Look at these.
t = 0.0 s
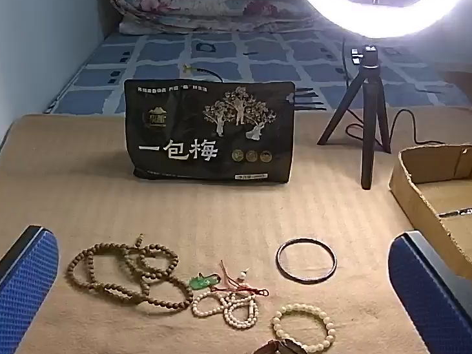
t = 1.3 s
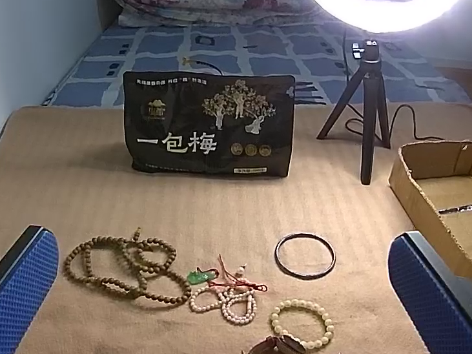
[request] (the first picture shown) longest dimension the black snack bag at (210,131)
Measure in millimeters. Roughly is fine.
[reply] 237 mm
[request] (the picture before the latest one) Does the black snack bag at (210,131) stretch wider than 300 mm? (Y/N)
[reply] N
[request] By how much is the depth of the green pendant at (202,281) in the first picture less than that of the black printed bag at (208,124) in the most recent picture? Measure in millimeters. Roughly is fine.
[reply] 141 mm
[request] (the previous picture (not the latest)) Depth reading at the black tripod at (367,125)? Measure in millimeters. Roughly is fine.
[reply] 565 mm
